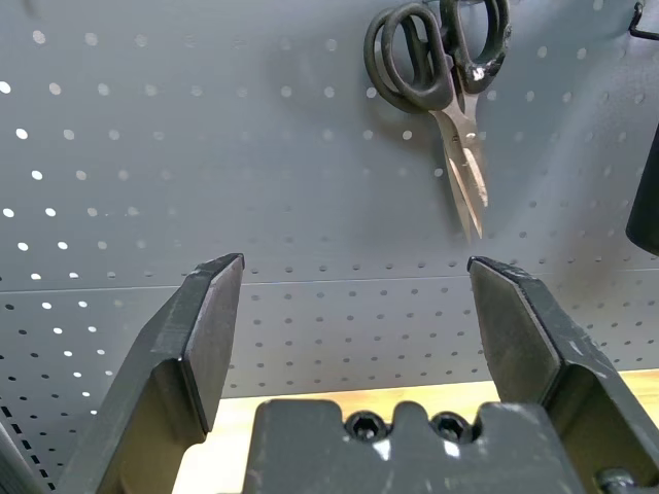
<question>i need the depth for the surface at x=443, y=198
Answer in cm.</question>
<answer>26.5 centimetres.</answer>
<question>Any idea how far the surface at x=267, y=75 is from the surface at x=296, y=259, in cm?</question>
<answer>11.8 centimetres.</answer>
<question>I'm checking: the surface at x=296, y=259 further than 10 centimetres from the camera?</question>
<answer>Yep.</answer>
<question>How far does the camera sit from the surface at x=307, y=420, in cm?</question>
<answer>5.8 centimetres.</answer>
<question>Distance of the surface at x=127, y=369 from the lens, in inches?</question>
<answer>3.0 inches.</answer>
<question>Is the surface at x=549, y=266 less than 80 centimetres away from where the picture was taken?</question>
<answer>Yep.</answer>
